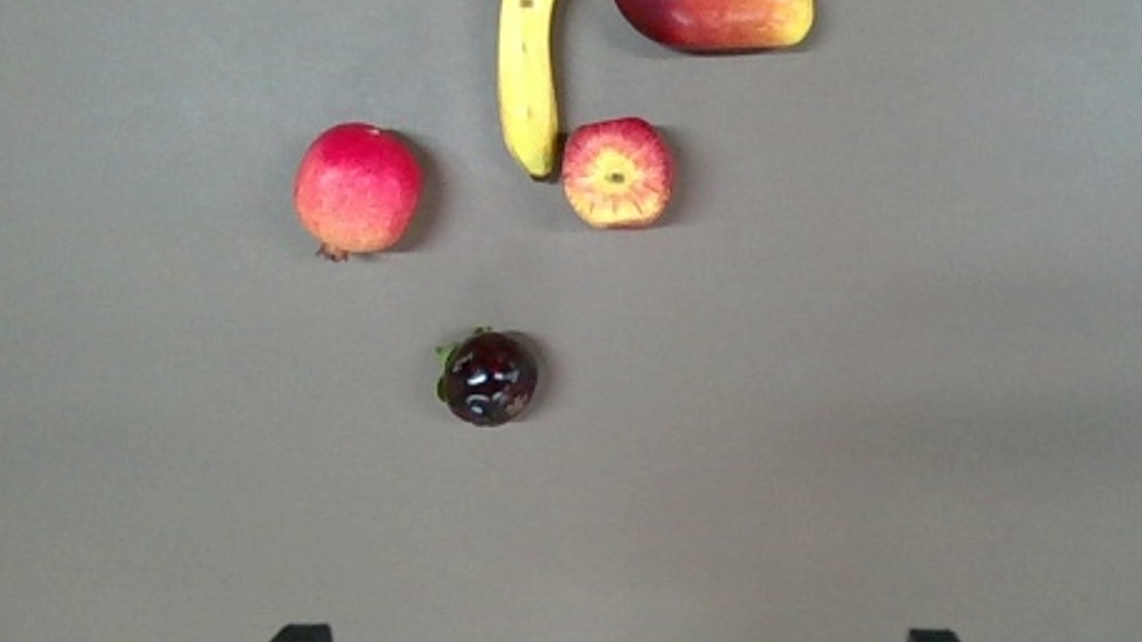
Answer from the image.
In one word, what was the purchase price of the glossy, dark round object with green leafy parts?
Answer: Unknown
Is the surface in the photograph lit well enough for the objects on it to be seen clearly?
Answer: Yes, the lighting is sufficient for the objects to be seen clearly.
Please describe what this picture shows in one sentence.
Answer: The picture shows several pieces of produce or lookalikes, including a yellow banana, reddish round fruits and a glossy dark round item, spread out on a plain grey surface.
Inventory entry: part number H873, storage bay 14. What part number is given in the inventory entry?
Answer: Part number H873
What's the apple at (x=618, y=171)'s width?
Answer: 2.6 inches.
